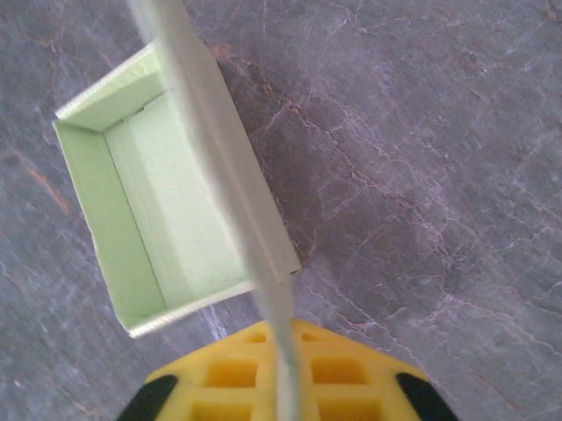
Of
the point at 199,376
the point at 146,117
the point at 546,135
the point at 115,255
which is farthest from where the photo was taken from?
the point at 146,117

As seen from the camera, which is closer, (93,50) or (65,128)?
(65,128)

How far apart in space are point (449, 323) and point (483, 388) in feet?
0.121

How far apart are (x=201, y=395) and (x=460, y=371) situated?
0.574 ft

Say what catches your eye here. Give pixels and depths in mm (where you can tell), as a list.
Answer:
- tray [154, 211]: 239 mm
- thin card [230, 167]

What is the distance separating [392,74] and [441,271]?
11.4 cm

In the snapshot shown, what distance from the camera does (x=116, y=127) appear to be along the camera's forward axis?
247 mm

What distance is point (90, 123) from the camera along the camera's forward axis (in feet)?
0.755

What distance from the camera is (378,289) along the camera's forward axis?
19.6cm

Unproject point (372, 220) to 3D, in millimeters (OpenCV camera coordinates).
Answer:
(51, 7, 198)

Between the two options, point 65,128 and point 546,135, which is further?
point 65,128

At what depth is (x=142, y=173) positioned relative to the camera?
241 millimetres

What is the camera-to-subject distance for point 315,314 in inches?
8.15

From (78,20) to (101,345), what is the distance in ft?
0.817

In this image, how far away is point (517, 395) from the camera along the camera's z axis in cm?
17.6

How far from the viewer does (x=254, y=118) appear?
22.0 centimetres

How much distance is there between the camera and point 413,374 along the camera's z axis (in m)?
0.064

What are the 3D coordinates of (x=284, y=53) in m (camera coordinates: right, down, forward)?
(0.000, -0.097, 0.214)
